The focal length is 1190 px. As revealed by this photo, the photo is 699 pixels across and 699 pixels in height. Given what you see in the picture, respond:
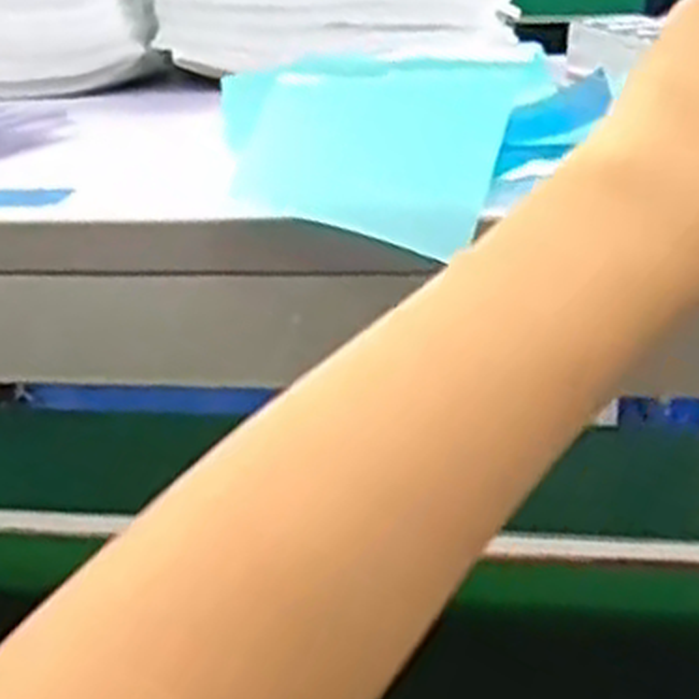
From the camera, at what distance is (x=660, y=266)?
0.28 metres

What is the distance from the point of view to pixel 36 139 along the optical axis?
21.05 inches

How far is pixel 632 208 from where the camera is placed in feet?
0.93

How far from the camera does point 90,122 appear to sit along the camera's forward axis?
583 mm

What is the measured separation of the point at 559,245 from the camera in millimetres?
273

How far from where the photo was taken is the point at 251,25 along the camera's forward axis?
773 mm
